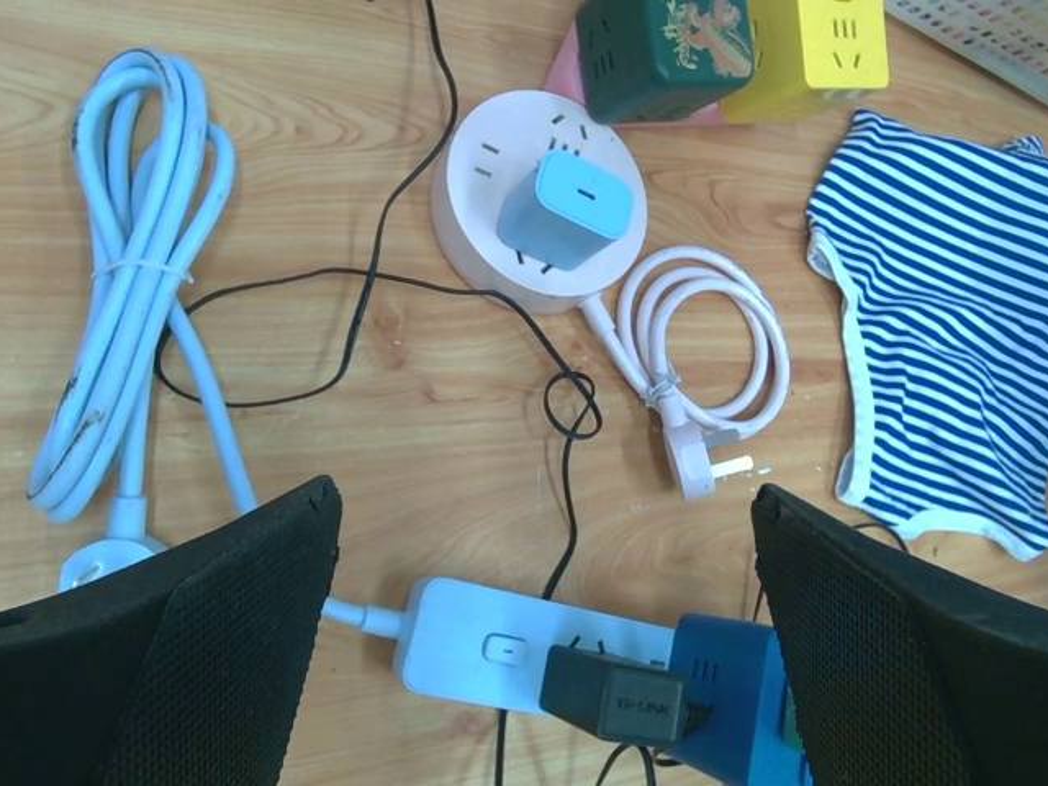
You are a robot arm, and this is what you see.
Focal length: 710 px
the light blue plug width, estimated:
0.045 m
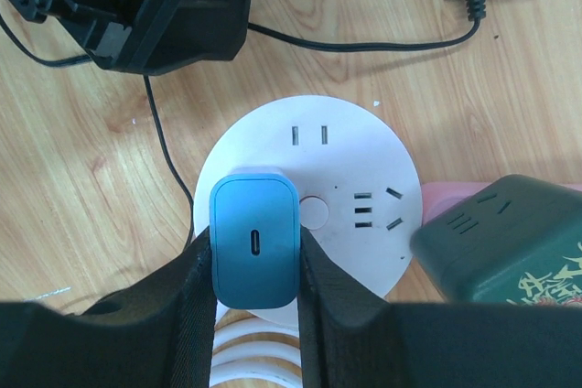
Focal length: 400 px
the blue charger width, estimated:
0.027 m
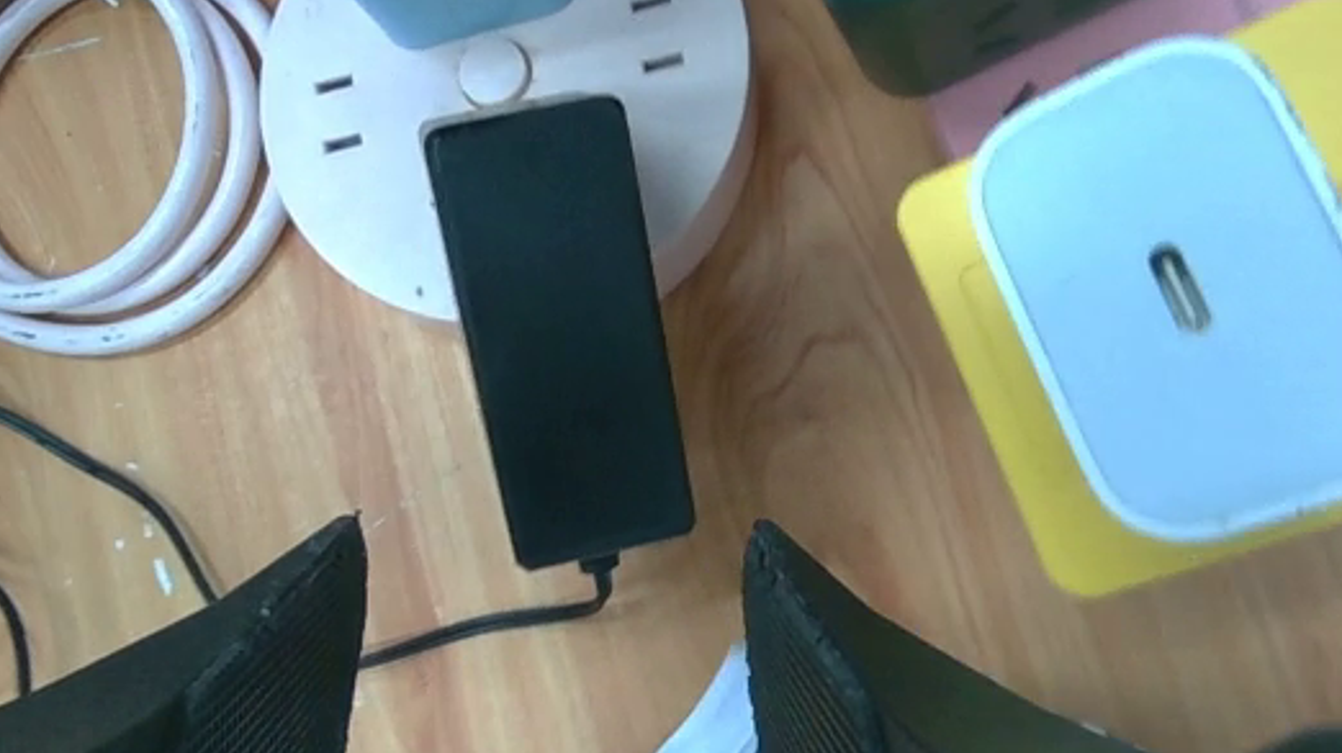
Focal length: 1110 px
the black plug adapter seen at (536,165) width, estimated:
0.029 m
